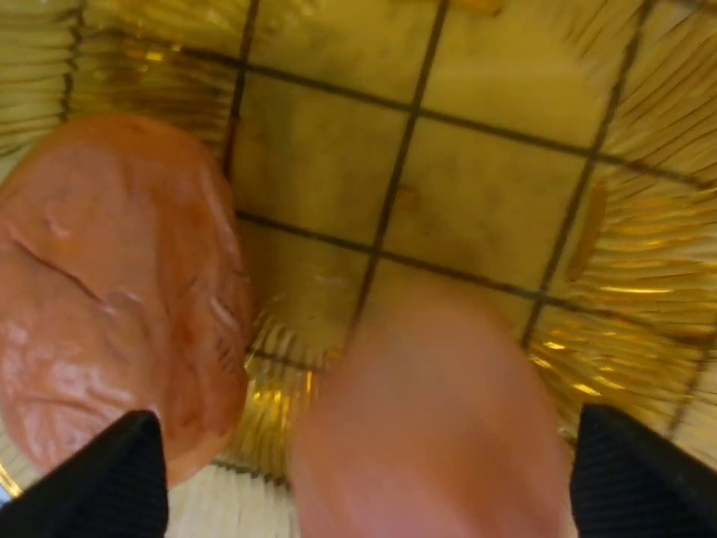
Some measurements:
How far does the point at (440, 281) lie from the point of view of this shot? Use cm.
Estimated at 19.7 cm.
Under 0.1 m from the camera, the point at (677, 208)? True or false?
False
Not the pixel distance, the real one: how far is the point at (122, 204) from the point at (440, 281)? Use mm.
Around 92 mm, point to point.
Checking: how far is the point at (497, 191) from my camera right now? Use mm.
Approximately 189 mm.
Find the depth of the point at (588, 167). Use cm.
18.5 cm from the camera.
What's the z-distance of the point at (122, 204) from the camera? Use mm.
That's 145 mm.
